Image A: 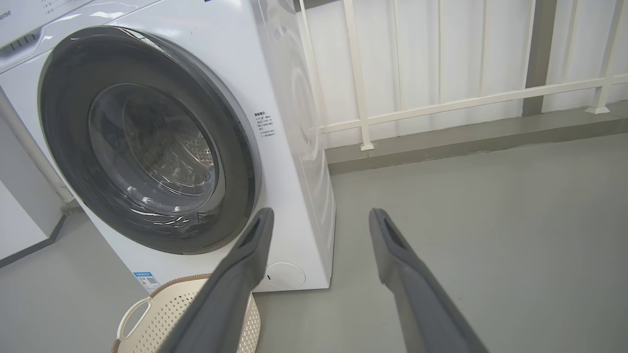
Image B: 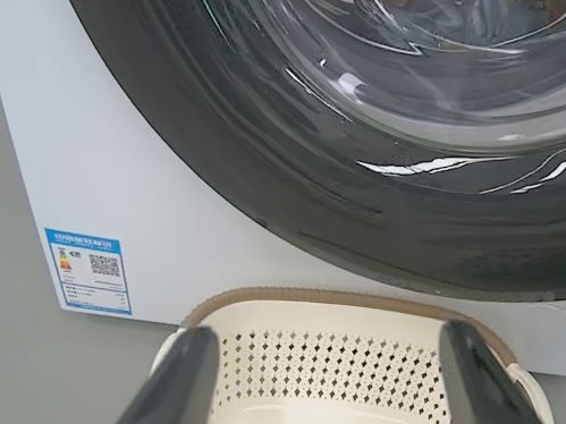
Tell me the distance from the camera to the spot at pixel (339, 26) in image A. about 102.5 centimeters
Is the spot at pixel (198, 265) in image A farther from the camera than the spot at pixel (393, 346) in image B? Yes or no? yes
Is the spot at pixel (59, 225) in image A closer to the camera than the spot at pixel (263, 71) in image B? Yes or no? no
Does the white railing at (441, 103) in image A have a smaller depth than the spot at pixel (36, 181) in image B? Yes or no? no
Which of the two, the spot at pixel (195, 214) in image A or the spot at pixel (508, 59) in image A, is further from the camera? the spot at pixel (508, 59) in image A
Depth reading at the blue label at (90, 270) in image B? about 52.1 centimeters
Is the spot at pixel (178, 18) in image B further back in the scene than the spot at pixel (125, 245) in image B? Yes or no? no
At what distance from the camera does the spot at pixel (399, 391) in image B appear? about 51.5 centimeters
